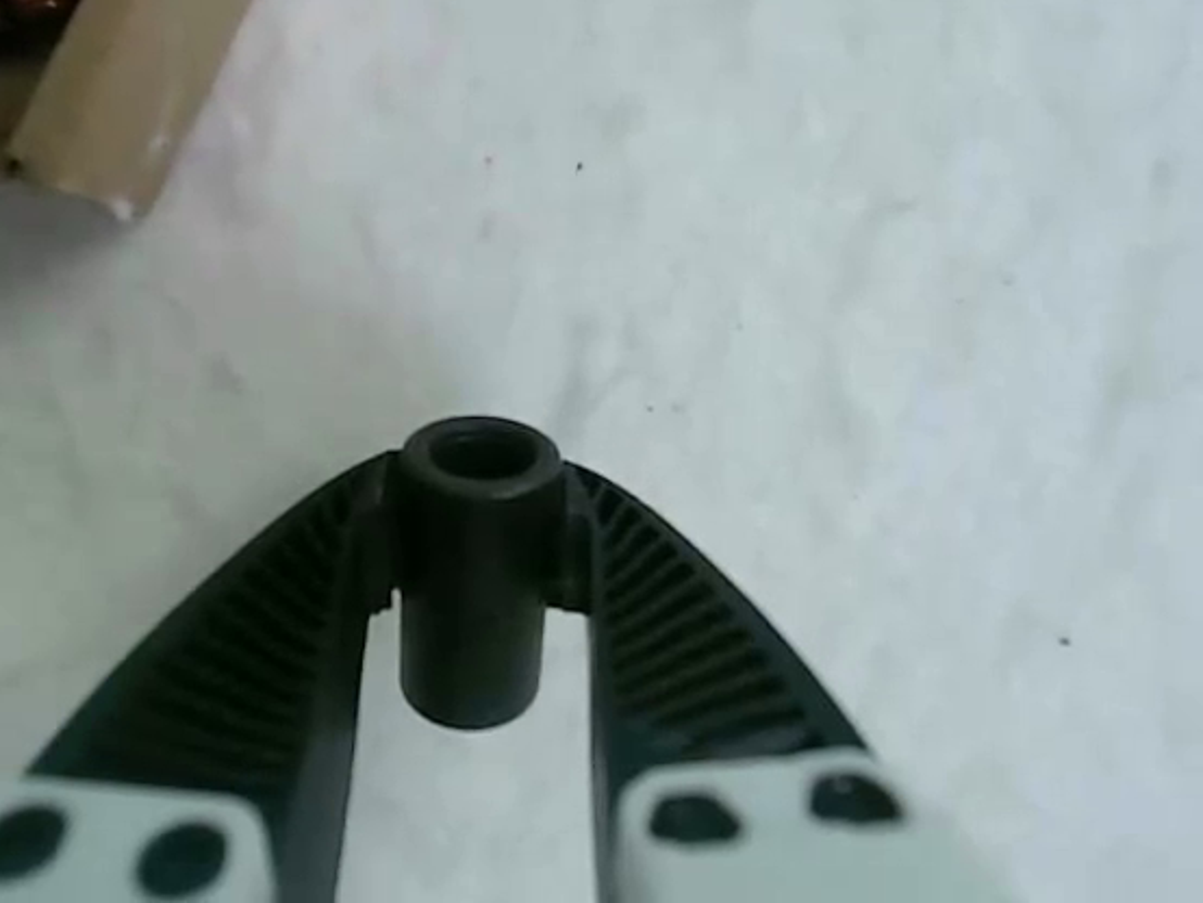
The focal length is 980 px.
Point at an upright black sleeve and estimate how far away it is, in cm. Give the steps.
Location: (476, 600)
Edges: (487, 417), (487, 728)
Size in pixels = 728 - 417 = 311 px
Actual size ≈ 4.2 cm
Depth = focal length * actual size / size in pixels = 980 * 4.2 / 311 = 13.2 cm
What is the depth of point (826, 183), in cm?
16.1
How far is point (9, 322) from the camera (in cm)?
14.8
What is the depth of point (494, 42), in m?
0.158
